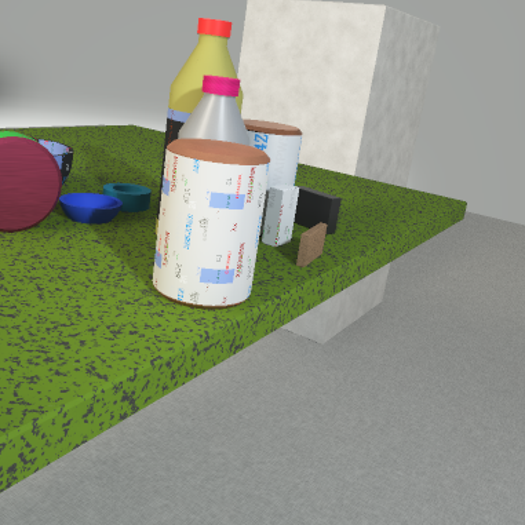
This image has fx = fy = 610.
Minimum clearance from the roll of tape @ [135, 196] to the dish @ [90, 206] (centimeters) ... 1.2 cm
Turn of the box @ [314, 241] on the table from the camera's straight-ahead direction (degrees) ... 20°
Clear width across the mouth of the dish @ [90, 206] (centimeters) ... 5.2 cm
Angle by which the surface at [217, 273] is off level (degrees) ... 90°
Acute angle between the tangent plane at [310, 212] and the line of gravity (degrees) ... 0°
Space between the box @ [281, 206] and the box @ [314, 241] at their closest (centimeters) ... 3.1 cm
